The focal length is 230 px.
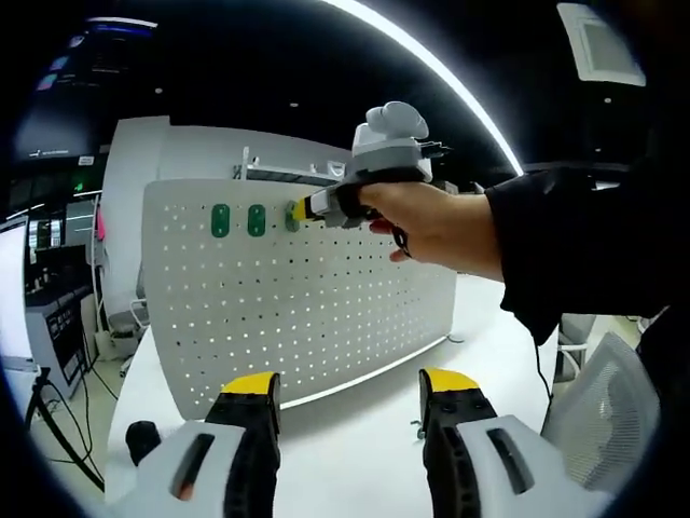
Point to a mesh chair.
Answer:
[609,405]

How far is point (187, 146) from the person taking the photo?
2.004 metres

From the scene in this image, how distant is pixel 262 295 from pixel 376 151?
0.783ft

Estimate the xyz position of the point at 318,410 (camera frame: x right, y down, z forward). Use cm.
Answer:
(-4.9, 25.2, 33.7)

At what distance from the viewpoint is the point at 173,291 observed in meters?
0.233

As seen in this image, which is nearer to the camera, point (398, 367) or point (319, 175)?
point (398, 367)

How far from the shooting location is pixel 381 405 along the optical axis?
35.1 cm

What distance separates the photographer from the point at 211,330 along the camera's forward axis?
267 mm

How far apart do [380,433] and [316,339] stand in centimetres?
18.9

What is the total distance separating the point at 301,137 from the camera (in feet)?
9.600

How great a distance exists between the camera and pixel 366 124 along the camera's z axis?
204mm

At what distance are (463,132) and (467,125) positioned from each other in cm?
20.1

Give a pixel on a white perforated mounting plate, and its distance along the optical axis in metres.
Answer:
(313,302), 0.356 metres

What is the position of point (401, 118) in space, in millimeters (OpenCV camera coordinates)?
(51, -136, 175)

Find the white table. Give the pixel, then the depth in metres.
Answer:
(367, 453), 0.238 metres

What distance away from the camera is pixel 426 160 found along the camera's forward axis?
0.205 m

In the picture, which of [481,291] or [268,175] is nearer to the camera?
[481,291]

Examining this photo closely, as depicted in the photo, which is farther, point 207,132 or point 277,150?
point 277,150

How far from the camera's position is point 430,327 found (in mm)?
564

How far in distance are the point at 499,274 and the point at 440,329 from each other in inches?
19.82
